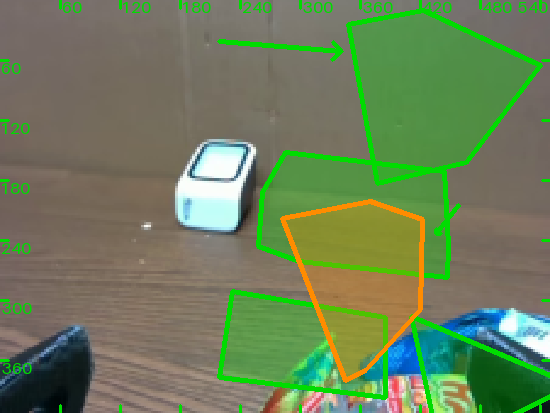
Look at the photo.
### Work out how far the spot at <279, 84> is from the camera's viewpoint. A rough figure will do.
58 centimeters

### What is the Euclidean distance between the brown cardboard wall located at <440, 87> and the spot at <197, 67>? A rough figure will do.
36 centimeters

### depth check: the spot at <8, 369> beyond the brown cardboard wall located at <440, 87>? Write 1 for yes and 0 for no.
0

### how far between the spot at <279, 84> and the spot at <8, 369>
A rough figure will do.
56 centimeters

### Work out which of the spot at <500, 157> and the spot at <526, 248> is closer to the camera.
the spot at <526, 248>

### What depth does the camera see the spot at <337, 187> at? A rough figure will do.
63 centimeters

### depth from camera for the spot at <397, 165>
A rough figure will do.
59 centimeters

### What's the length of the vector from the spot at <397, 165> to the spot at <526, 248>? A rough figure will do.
20 centimeters

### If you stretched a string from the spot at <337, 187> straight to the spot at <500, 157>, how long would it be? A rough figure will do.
24 centimeters

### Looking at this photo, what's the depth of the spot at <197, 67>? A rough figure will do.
61 centimeters

